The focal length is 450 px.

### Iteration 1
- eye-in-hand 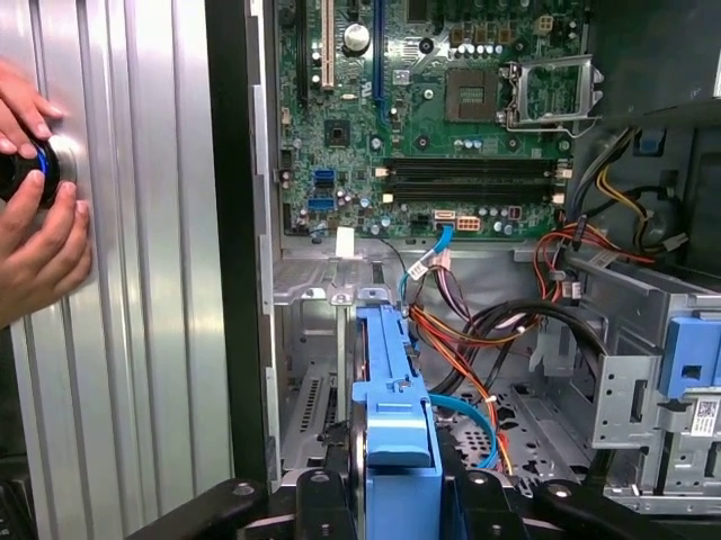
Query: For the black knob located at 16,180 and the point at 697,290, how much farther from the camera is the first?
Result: It's 7.8 cm deeper.
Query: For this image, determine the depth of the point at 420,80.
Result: 36.5 cm or so.
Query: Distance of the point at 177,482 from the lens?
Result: Depth: 46.9 cm.

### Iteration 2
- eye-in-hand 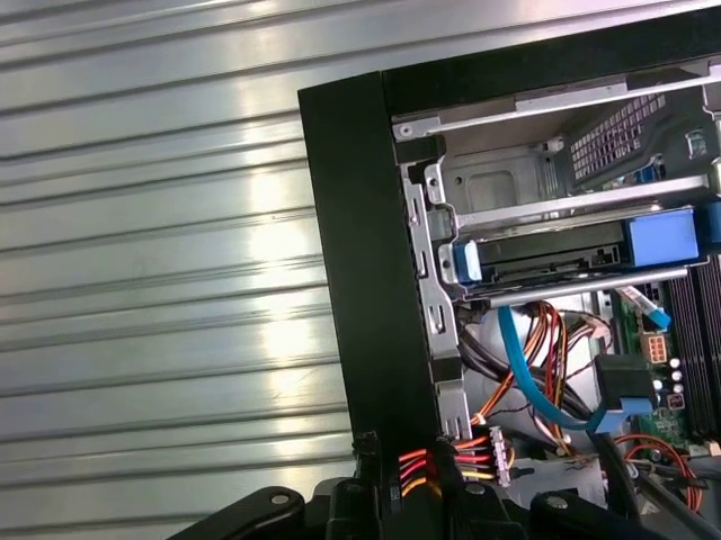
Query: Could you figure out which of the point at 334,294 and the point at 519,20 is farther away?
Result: The point at 519,20 is further.
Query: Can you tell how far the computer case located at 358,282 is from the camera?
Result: 18.2 cm.

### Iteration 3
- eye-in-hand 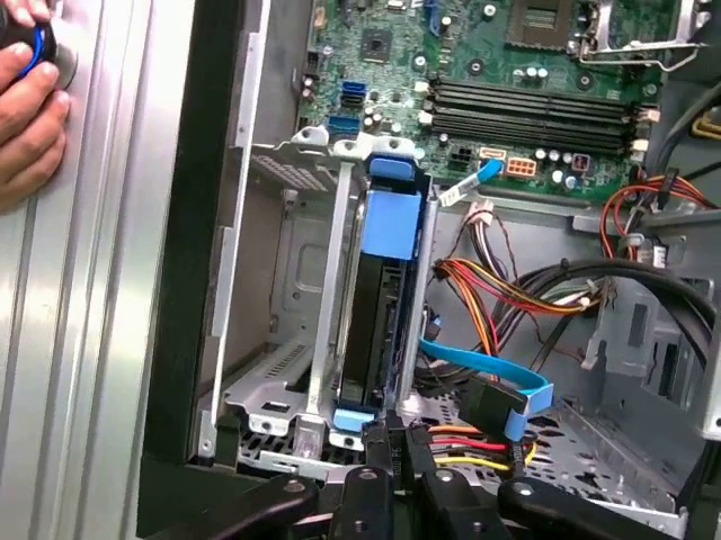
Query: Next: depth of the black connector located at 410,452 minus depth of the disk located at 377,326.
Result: Depth difference is -5.5 cm.
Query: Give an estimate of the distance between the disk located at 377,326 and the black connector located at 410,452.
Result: It's about 6.4 cm.
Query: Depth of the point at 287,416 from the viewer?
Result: It's 19.5 cm away.
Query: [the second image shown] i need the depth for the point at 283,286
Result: Somewhere near 36.2 cm.

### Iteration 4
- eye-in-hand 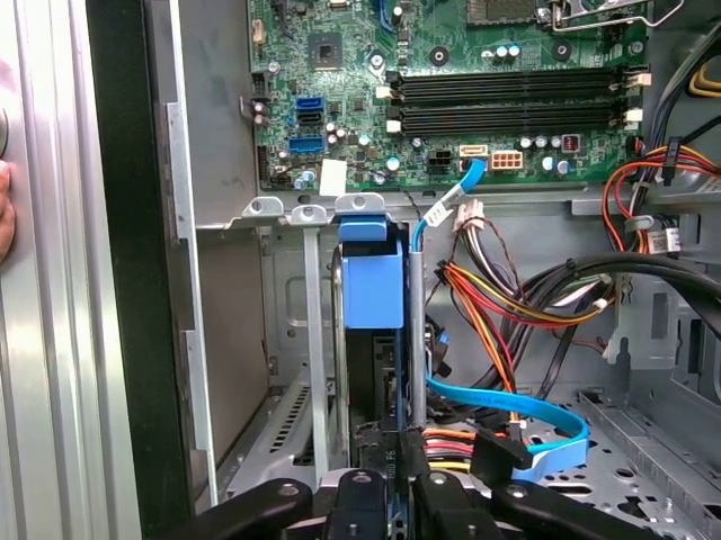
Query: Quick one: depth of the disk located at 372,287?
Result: About 15.9 cm from the camera.

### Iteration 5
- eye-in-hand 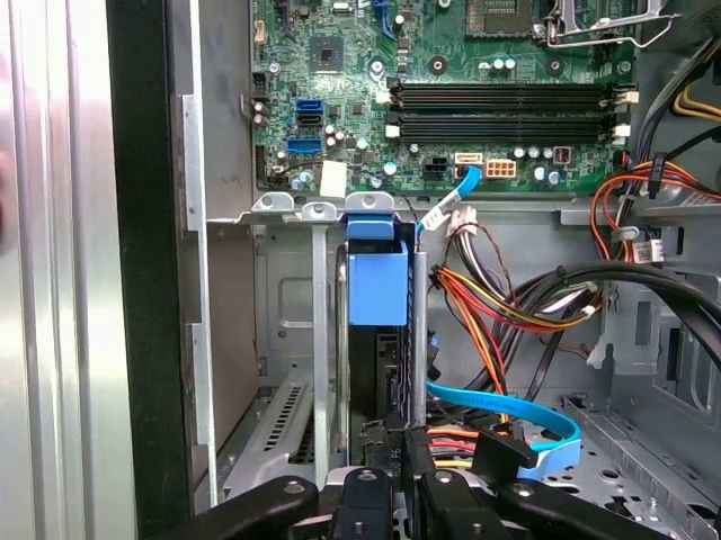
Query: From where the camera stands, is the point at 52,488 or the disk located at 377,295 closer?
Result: Going with the disk located at 377,295.
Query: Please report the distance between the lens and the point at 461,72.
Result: I'd estimate 28.7 cm.
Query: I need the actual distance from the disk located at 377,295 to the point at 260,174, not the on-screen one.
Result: Approximately 16.8 cm.
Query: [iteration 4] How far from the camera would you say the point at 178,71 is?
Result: That's 14.4 cm.
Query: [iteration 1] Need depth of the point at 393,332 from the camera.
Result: 20.4 cm from the camera.
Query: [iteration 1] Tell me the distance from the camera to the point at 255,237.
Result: Roughly 23.7 cm from the viewpoint.
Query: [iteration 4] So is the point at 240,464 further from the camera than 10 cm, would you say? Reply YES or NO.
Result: YES
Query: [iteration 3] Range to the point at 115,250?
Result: 35.9 cm from the camera.
